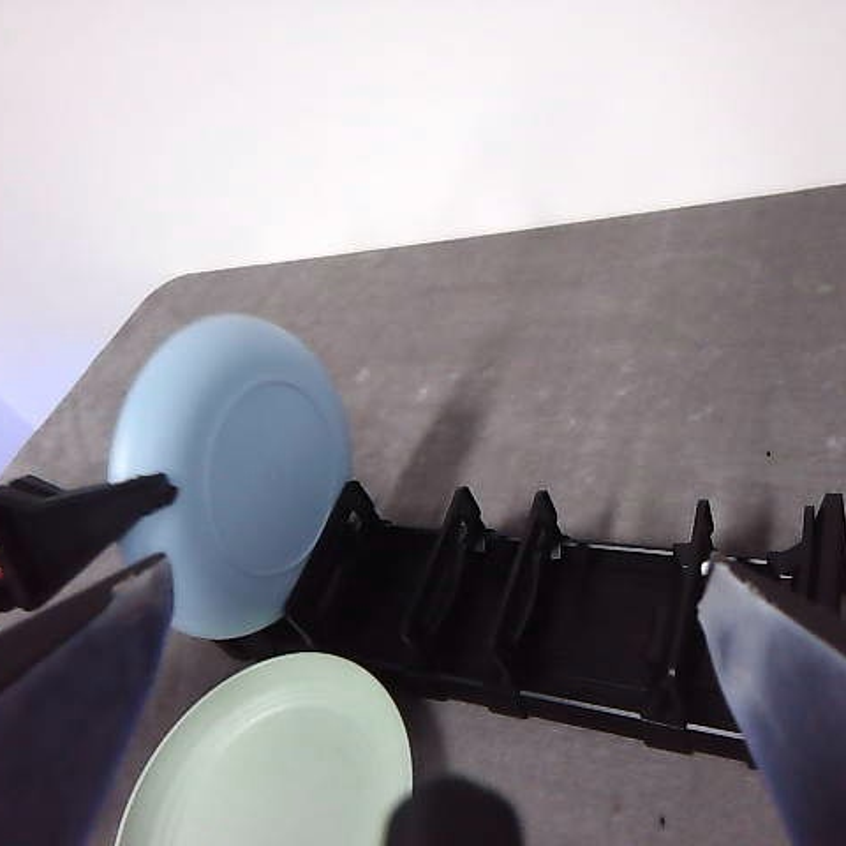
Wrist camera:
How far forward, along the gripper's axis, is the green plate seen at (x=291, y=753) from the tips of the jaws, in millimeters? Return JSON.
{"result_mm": 290}

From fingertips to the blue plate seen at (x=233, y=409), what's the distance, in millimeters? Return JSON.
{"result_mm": 328}

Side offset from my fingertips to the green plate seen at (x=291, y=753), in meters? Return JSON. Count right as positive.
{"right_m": -0.096}

